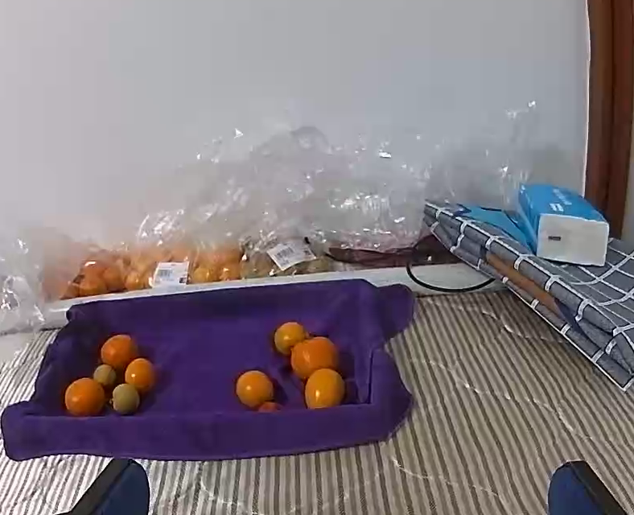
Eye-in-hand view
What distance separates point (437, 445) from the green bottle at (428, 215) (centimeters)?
Not in frame.
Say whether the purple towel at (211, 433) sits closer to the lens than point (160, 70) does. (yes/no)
Yes.
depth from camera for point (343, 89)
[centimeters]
About 65.4 centimetres.
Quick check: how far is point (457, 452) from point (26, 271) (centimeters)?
About 52.6 centimetres.
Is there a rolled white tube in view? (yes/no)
No.
